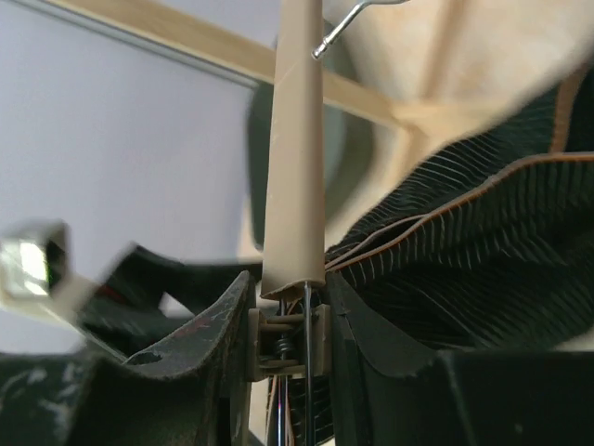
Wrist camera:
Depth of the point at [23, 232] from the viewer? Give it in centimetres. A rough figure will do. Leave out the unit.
25
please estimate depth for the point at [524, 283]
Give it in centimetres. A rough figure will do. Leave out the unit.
19
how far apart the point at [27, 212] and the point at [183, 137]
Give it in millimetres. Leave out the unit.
322
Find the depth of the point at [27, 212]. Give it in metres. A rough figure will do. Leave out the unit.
0.72
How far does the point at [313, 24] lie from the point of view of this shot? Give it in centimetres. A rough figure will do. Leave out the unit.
18
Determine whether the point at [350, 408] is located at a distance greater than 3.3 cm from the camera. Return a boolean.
True
